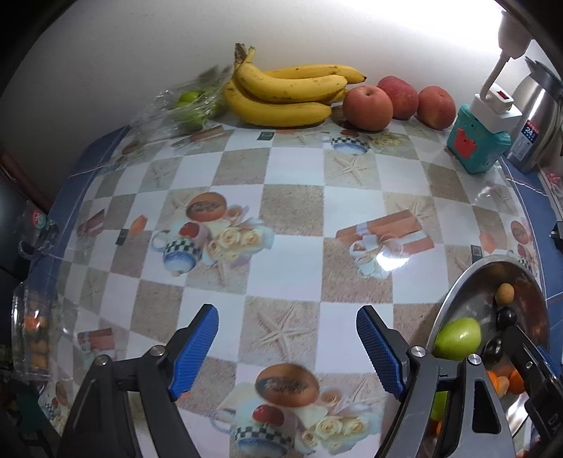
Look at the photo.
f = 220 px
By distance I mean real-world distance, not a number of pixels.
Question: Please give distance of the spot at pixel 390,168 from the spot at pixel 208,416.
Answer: 33.2cm

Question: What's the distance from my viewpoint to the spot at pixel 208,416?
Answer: 14.3cm

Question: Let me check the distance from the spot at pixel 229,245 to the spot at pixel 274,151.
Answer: 13.5cm

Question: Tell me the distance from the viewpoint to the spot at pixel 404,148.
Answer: 24.5cm

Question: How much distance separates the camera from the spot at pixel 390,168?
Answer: 23.0cm

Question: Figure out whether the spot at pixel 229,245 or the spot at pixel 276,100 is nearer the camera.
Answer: the spot at pixel 229,245

